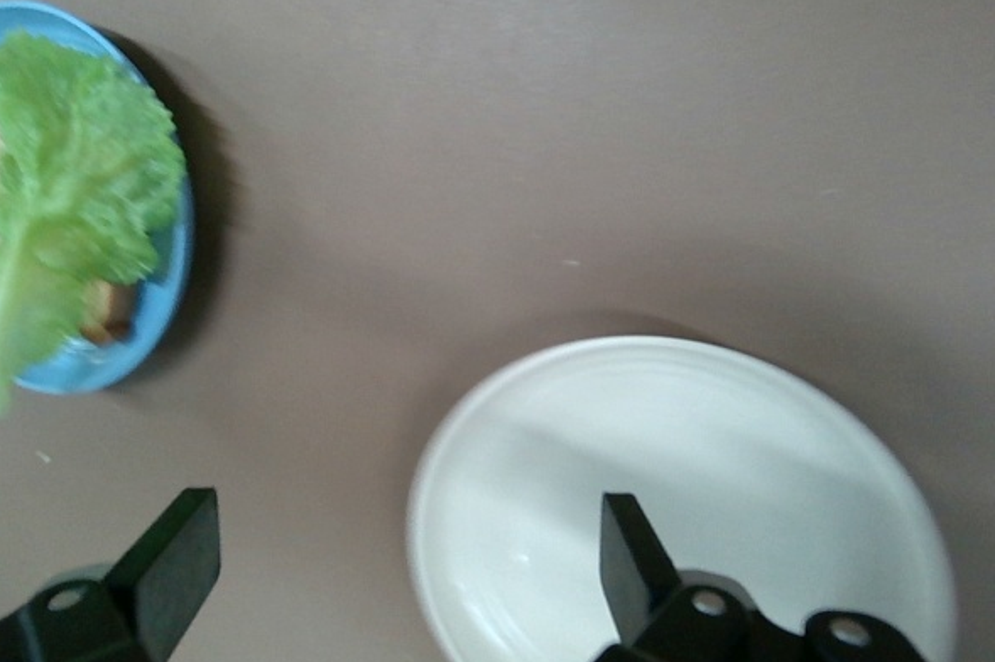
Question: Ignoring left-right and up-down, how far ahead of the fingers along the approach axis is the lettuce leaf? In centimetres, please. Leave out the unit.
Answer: 14.3

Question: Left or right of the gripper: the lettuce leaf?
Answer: left

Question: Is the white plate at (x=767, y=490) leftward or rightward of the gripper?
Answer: right

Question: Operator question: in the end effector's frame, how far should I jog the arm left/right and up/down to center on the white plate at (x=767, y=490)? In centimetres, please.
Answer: right by 13.2, down by 3.6

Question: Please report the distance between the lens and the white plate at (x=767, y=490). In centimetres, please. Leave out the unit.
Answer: 25.2

